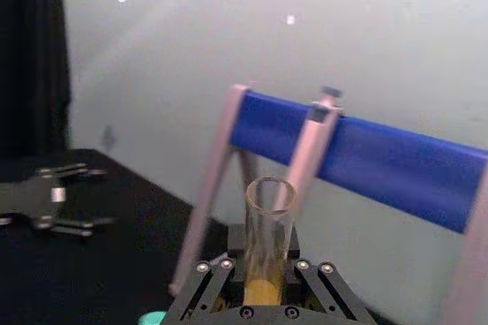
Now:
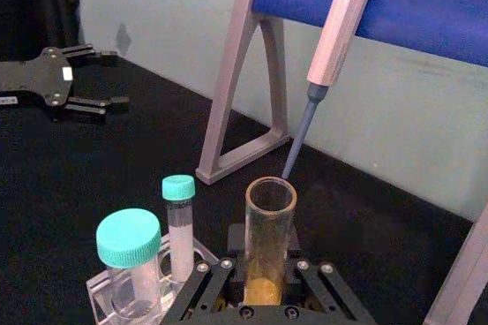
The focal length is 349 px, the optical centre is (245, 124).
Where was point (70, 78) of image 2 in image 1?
[59, 199]
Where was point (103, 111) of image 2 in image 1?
[86, 233]
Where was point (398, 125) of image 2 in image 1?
[361, 245]
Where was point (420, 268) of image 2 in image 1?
out of view
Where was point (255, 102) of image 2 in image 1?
[231, 211]
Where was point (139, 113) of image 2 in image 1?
[119, 218]
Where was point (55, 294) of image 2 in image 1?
out of view
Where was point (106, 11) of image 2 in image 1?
[96, 112]
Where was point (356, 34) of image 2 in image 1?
[317, 175]
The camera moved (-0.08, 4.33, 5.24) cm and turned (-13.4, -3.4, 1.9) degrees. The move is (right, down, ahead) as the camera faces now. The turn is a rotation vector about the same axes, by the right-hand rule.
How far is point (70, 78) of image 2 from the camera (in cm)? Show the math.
Same point in image 1: (59, 199)
Lens distortion: small
Without the rotation = (59, 199) rotated by (13.4, 3.4, -1.9) degrees = (90, 121)
Parallax in y = 121 − 78 = 43 px
Pixels from centre = 121 − 124 = -3 px
Depth = (focal length × move down − pixels from centre × move ahead) / parallax = (349 × 4.33 − (-3) × 5.24) / 43 = (1511.17 − (-15.72)) / 43 = 1526.89 / 43 = 35.5 cm
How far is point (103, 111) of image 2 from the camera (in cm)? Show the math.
Same point in image 1: (86, 233)
Lens distortion: small
Without the rotation = (86, 233) rotated by (13.4, 3.4, -1.9) degrees = (119, 151)
Parallax in y = 151 − 111 = 40 px
Pixels from centre = 151 − 124 = 27 px
Depth = (focal length × move down − pixels from centre × move ahead) / parallax = (349 × 4.33 − 27 × 5.24) / 40 = (1511.17 − 141.48) / 40 = 1369.69 / 40 = 34.2 cm
